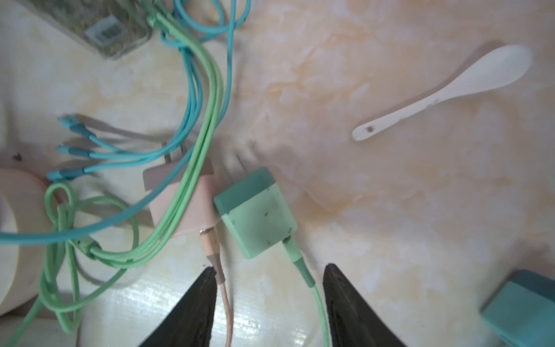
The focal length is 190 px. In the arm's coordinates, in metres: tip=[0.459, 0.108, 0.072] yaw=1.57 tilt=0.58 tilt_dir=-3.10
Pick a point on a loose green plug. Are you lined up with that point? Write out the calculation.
Loose green plug: pixel (255, 210)
Where the gripper would land: (268, 255)
Gap right in the picture ≈ -0.008 m
Gap up in the picture ≈ 0.027 m
Picture right, in the arm's axes = (cos(yaw), sin(yaw)) = (cos(1.57), sin(1.57)) = (0.001, 1.000)
Picture up, in the arm's axes = (-sin(yaw), cos(yaw)) = (-1.000, 0.001)
Move = gap right · picture right + gap up · picture up = -0.008 · (0.001, 1.000) + 0.027 · (-1.000, 0.001) = (-0.027, -0.008) m
Goal = tip + move = (0.459, 0.108) + (-0.027, -0.008) = (0.432, 0.100) m
Distance to move = √((-0.027)² + (-0.008)²) = 0.028 m
Lined up (within 0.02 m)? 0.028 ≥ 0.02, so no
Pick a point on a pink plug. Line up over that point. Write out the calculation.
Pink plug: pixel (199, 204)
Where the gripper would land: (268, 255)
Gap right in the picture ≈ -0.044 m
Gap up in the picture ≈ 0.031 m
Picture right, in the arm's axes = (cos(yaw), sin(yaw)) = (cos(1.57), sin(1.57)) = (0.001, 1.000)
Picture up, in the arm's axes = (-sin(yaw), cos(yaw)) = (-1.000, 0.001)
Move = gap right · picture right + gap up · picture up = -0.044 · (0.001, 1.000) + 0.031 · (-1.000, 0.001) = (-0.031, -0.044) m
Goal = tip + move = (0.459, 0.108) + (-0.031, -0.044) = (0.428, 0.064) m
Distance to move = √((-0.031)² + (-0.044)²) = 0.054 m
Lined up before the move (within 0.02 m)? 0.054 ≥ 0.02, so no
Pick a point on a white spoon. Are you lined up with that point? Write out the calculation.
White spoon: pixel (444, 90)
Where the gripper would land: (268, 255)
Gap right in the picture ≈ 0.131 m
Gap up in the picture ≈ 0.107 m
Picture right, in the arm's axes = (cos(yaw), sin(yaw)) = (cos(1.57), sin(1.57)) = (0.001, 1.000)
Picture up, in the arm's axes = (-sin(yaw), cos(yaw)) = (-1.000, 0.001)
Move = gap right · picture right + gap up · picture up = 0.131 · (0.001, 1.000) + 0.107 · (-1.000, 0.001) = (-0.107, 0.131) m
Goal = tip + move = (0.459, 0.108) + (-0.107, 0.131) = (0.352, 0.239) m
Distance to move = √((-0.107)² + 0.131²) = 0.169 m
Lined up (within 0.02 m)? 0.169 ≥ 0.02, so no
